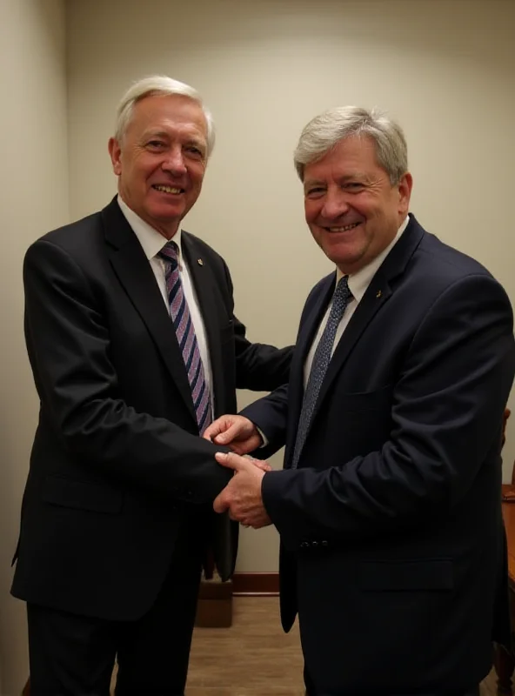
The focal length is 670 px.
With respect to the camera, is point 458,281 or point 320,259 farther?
point 320,259

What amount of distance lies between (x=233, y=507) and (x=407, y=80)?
2.30m

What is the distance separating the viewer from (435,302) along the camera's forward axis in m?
1.27

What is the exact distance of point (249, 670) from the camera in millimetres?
2693

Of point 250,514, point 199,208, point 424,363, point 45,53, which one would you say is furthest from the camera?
point 199,208

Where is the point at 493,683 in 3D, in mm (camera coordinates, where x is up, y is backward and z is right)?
(-1263, -2537, 890)

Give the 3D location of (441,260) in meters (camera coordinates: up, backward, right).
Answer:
(0.18, -1.35, 0.37)

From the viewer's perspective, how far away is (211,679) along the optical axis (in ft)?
8.66

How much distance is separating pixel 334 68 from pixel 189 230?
98 cm

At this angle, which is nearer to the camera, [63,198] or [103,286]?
[103,286]

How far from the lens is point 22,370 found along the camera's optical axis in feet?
7.39

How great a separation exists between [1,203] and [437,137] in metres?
1.98

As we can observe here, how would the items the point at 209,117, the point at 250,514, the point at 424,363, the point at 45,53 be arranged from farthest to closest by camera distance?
the point at 45,53, the point at 209,117, the point at 250,514, the point at 424,363

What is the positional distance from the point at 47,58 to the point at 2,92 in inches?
26.9

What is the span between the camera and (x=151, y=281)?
5.26ft

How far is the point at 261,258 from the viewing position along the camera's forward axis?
10.3 ft

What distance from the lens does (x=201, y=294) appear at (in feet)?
5.93

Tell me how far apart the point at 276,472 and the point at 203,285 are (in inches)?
24.6

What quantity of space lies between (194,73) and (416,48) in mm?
999

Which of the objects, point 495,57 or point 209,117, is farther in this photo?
point 495,57

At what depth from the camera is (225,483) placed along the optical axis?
1.54 m

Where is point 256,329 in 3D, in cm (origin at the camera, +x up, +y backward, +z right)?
(9, -321, -1)

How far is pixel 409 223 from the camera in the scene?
1.47m
